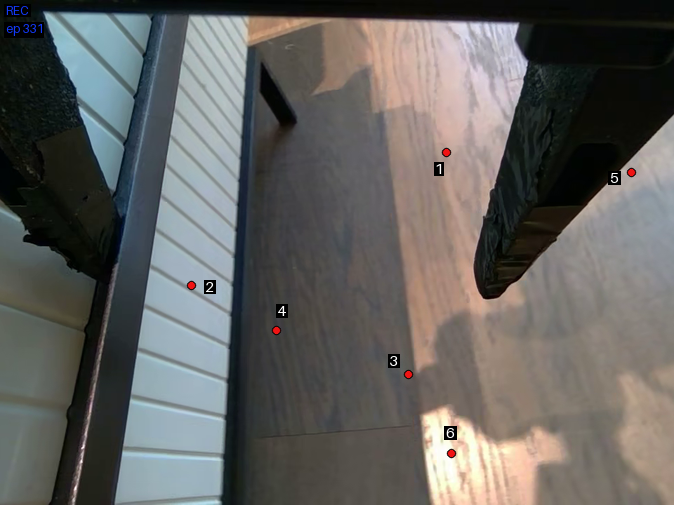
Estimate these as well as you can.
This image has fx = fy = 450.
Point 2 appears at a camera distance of 24.9 cm.
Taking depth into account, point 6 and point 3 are 6.4 cm apart.
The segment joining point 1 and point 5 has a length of 15.4 cm.
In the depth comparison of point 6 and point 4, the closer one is point 6.
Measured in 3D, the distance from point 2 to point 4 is 16.8 cm.
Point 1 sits 43.0 cm from the camera.
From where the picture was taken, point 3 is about 35.4 cm away.
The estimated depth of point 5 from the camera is 36.7 cm.
